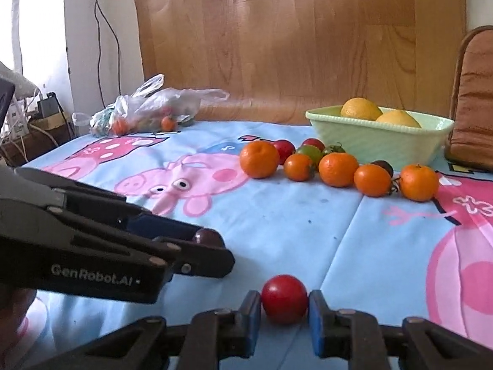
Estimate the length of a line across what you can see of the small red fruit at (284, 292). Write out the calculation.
Actual size ~ 2.3 cm
Edge pixels: (284, 274), (284, 324)
Size in pixels = 324 - 274 = 50 px
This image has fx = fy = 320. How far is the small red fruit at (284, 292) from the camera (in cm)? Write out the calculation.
Distance from the camera = focal length * actual size / size in pixels = 320 * 2.3 / 50 = 14.7 cm
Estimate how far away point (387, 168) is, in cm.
29.4
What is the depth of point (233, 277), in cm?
19.2
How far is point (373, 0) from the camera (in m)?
0.415
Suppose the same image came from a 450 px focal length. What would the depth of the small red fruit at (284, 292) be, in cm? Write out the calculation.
Distance from the camera = focal length * actual size / size in pixels = 450 * 2.3 / 50 = 20.7 cm
